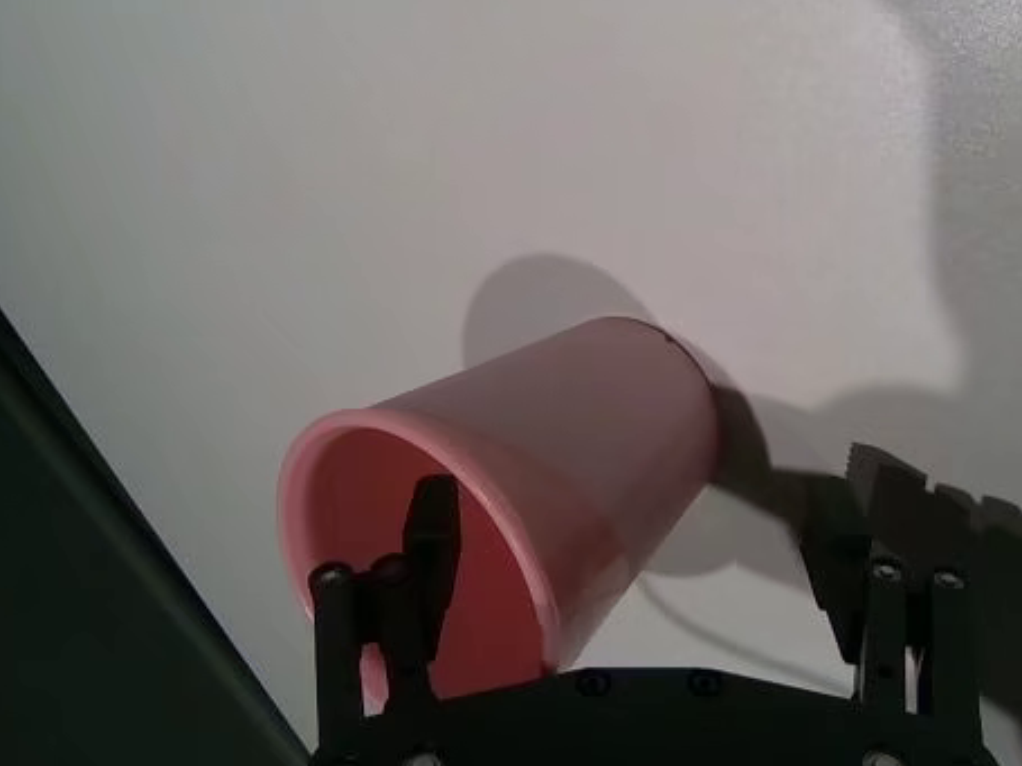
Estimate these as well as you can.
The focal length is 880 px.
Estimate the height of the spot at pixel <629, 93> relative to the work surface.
Roughly 0 millimeters.
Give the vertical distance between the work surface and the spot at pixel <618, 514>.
Roughly 54 millimeters.
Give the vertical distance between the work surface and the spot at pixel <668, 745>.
Roughly 103 millimeters.
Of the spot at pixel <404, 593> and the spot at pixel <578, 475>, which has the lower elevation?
The spot at pixel <578, 475>.
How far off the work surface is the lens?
Roughly 176 millimeters.
